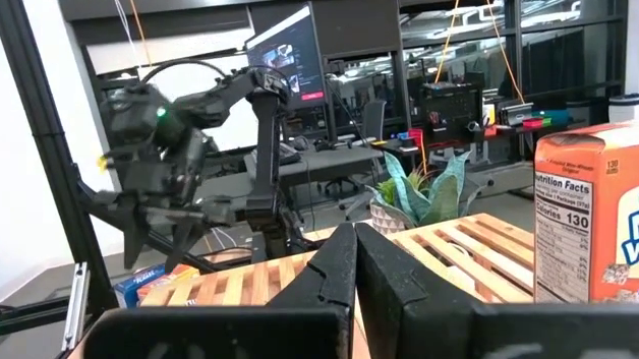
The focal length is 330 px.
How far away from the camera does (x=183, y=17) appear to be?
10.035ft

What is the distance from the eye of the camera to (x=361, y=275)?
8.8cm

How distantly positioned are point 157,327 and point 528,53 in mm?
4316

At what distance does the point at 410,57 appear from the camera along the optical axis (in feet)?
11.191

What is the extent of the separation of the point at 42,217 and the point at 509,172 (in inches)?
180.87

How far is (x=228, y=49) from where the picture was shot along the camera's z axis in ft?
10.372

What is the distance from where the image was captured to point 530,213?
2.763 m

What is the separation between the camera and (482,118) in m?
3.084

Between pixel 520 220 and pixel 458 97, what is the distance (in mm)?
1184

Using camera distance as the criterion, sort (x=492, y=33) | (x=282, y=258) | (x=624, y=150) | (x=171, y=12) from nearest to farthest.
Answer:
(x=624, y=150) → (x=282, y=258) → (x=171, y=12) → (x=492, y=33)

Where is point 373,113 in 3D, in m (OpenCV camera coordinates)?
(0.522, -0.632, 3.143)

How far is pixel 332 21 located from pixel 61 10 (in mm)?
2396

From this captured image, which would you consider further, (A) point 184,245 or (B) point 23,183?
(B) point 23,183

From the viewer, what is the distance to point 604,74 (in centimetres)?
354.1

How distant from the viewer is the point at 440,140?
2921mm

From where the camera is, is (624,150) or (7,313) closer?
(624,150)

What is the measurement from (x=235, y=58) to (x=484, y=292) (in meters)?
3.315

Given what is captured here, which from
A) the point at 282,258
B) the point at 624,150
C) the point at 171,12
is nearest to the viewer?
the point at 624,150

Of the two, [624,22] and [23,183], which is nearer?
[23,183]

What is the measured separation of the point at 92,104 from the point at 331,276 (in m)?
3.725

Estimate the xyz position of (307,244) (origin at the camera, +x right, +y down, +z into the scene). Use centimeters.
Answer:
(-2.5, 13.9, 70.5)

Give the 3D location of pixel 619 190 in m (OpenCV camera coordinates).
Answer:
(0.138, 0.005, 0.148)

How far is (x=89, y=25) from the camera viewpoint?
118.59 inches
